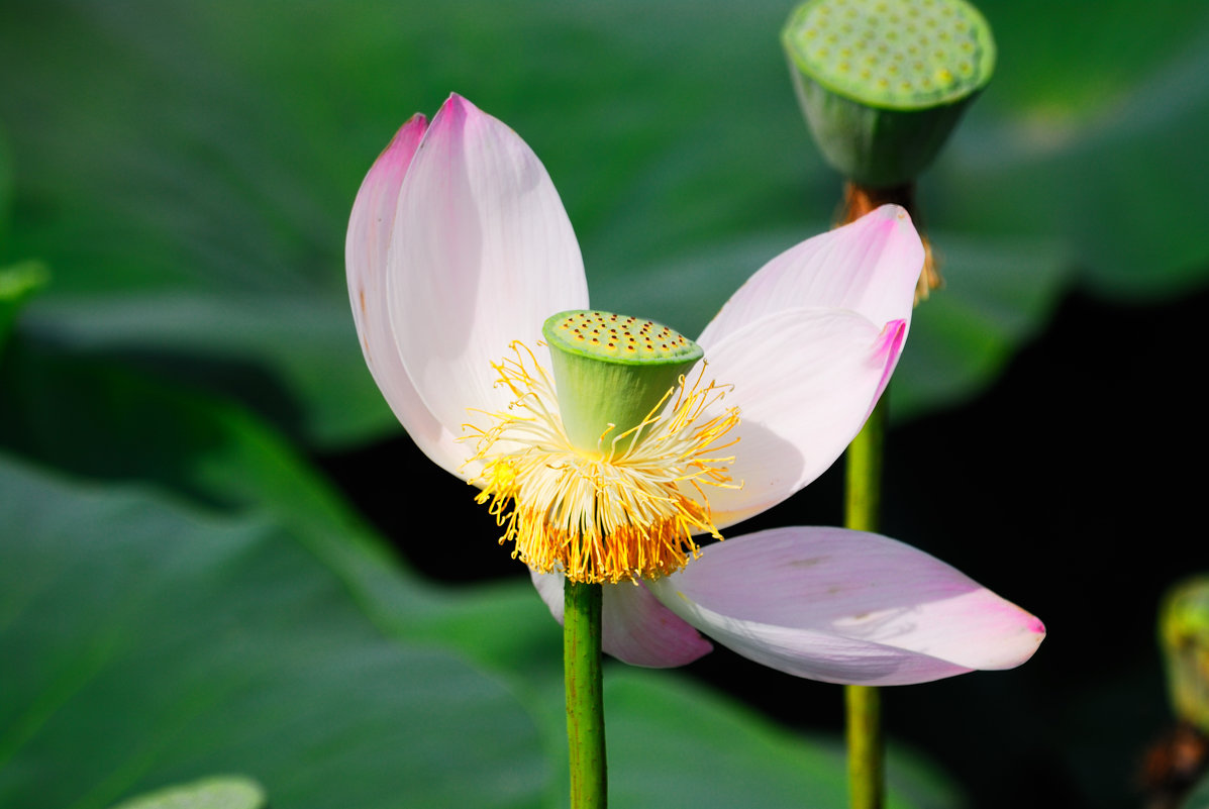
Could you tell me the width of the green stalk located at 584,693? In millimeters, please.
7 mm
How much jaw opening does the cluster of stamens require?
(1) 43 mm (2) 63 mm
2
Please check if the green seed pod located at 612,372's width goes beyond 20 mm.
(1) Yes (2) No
1
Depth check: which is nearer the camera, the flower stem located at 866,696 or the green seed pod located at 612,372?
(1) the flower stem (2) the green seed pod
2
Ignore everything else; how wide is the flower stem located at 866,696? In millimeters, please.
10 mm
